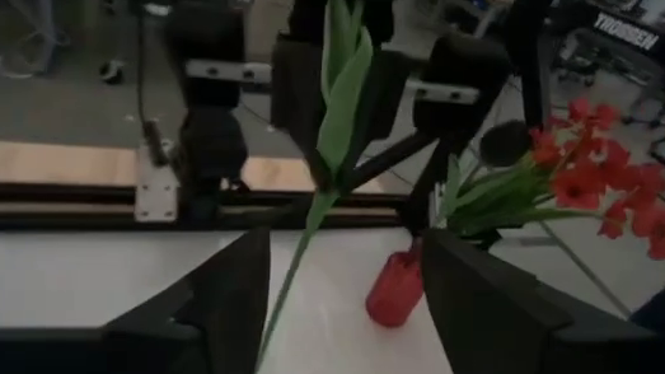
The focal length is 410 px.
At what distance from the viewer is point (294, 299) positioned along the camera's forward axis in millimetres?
540

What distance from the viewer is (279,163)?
76.5 cm

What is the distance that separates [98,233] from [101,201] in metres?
0.050

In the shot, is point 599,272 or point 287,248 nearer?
point 287,248

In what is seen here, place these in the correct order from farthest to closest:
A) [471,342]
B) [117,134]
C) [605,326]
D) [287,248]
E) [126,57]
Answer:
1. [126,57]
2. [117,134]
3. [287,248]
4. [471,342]
5. [605,326]

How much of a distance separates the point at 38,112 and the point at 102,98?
1.094 ft

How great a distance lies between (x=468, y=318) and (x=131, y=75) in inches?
110.44

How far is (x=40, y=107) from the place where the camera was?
1986 mm

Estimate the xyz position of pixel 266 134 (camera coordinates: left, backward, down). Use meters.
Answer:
(0.388, -2.382, -0.308)

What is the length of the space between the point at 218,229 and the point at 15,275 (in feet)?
0.794

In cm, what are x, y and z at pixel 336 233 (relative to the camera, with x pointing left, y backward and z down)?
(-0.5, -66.5, 7.4)

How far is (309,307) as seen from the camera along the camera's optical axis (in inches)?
21.21

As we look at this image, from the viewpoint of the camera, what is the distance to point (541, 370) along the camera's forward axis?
0.063 meters

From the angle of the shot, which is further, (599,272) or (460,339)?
(599,272)

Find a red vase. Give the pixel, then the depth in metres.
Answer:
(394, 290), 0.517 metres

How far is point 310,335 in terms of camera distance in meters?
0.508

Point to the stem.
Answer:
[309,230]

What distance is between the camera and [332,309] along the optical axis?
0.549 meters

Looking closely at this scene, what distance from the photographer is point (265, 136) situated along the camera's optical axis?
2.368m
